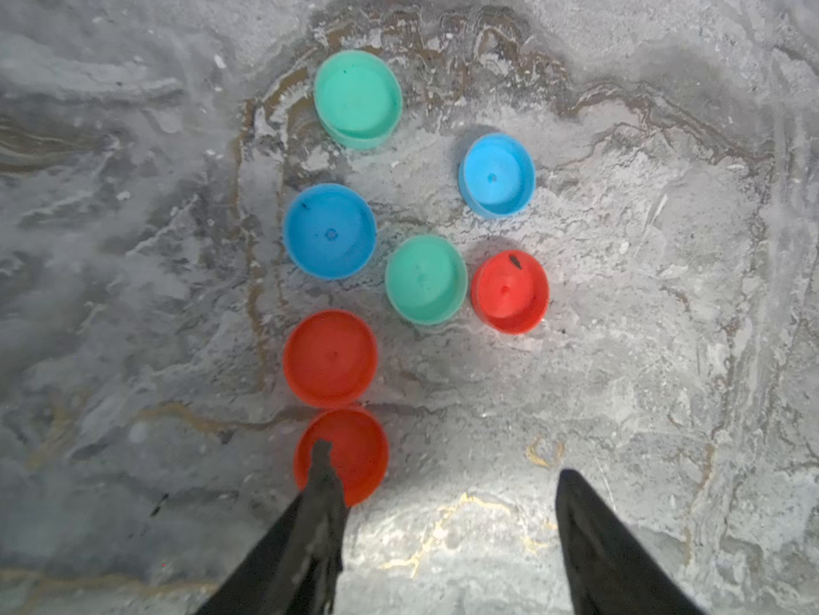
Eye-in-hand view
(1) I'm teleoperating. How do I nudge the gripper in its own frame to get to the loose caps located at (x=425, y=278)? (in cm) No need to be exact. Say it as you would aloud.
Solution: left by one centimetre, up by three centimetres, forward by five centimetres
